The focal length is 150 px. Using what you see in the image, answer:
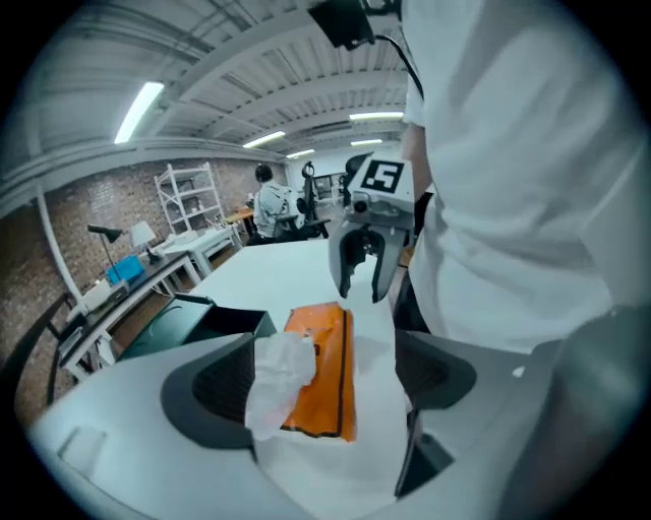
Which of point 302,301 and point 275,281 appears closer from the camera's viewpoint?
point 302,301

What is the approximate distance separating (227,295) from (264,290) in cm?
12.2

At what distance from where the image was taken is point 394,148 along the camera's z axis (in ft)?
14.859

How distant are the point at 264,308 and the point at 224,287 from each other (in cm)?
20.5

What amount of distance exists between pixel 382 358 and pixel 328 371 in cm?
10.8

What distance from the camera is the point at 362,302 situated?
0.287 meters

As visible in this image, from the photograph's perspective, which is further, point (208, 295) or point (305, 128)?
point (305, 128)

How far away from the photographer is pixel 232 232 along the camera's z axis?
1.391 m

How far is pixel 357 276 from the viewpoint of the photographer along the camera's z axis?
1.179 ft

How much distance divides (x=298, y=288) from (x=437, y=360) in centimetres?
34.6

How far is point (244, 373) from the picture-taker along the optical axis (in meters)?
0.061

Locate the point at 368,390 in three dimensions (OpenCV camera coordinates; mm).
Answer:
(54, 165, 152)

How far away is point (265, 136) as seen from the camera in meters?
3.408

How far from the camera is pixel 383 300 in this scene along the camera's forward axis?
10.97 inches

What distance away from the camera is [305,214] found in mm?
1620

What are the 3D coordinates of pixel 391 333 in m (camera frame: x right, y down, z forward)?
(0.104, 0.119, 0.217)

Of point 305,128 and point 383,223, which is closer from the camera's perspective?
point 383,223
